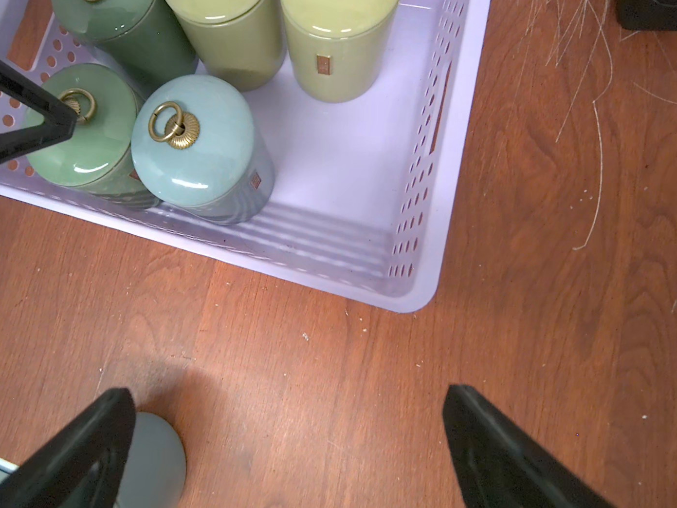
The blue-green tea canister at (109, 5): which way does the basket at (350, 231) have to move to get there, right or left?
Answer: left
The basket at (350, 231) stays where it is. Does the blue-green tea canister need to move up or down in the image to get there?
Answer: down
